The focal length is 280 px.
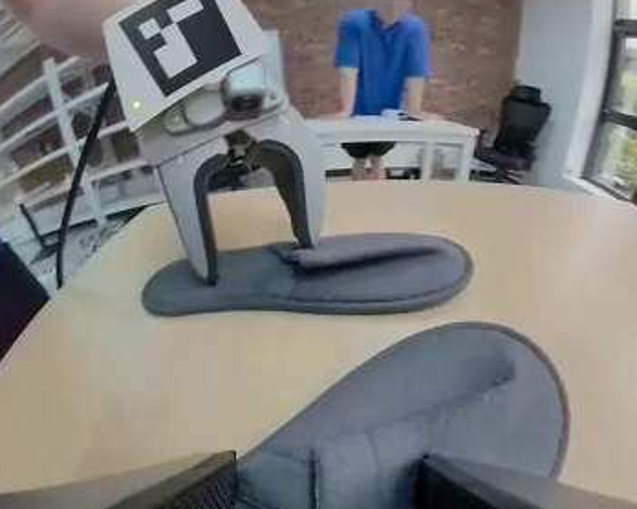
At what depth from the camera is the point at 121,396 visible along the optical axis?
5.05 inches

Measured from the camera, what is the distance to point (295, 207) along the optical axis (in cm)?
21.4

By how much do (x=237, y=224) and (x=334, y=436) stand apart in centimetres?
27.7

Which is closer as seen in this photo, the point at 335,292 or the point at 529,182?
the point at 335,292

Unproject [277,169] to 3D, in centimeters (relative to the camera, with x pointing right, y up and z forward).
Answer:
(-3.3, 6.9, 22.3)

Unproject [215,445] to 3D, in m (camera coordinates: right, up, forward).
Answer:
(-0.049, -0.085, 0.101)

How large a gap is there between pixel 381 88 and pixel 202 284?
1.65 m

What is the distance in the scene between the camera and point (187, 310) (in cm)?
18.7

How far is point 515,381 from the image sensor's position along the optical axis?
9.4cm

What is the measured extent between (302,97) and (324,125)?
1.83 m

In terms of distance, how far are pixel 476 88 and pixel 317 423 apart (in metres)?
3.63

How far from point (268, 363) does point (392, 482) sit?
0.307 feet

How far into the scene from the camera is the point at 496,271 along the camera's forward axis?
0.664 feet

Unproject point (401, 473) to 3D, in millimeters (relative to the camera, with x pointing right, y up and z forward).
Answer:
(28, -72, 70)

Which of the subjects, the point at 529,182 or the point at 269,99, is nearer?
the point at 269,99

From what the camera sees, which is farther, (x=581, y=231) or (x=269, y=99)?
(x=581, y=231)

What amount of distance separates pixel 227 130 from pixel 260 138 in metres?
0.02

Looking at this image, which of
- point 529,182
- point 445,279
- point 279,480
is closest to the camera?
point 279,480

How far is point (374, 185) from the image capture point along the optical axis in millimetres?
400

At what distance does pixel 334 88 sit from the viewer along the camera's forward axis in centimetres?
275.7

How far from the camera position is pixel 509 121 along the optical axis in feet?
7.38

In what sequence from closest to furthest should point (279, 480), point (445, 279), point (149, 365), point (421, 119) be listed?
1. point (279, 480)
2. point (149, 365)
3. point (445, 279)
4. point (421, 119)

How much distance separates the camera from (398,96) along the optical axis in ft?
4.89
